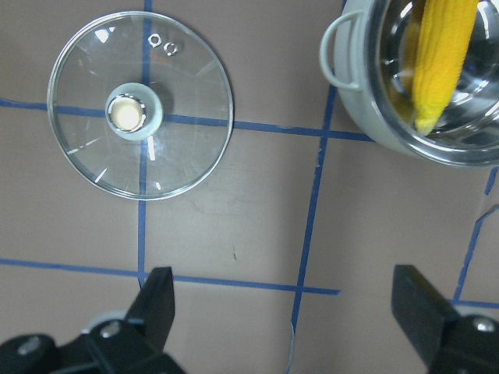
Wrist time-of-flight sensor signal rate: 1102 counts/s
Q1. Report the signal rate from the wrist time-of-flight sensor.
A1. 1102 counts/s

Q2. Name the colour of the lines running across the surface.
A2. The lines are blue.

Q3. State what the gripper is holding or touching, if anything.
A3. The gripper isn't holding or touching anything.

Q4. How long is a straight line from the fingertips to the lid at column 180, row 139, in inches? Roughly is fine.
A4. 14 inches

Q5. to point at the corn at column 440, row 62 how must the gripper move in left right and up down
I need it in inches. Roughly is fine.
A5. 7 inches right, 5 inches up

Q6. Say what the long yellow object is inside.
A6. The metal pot

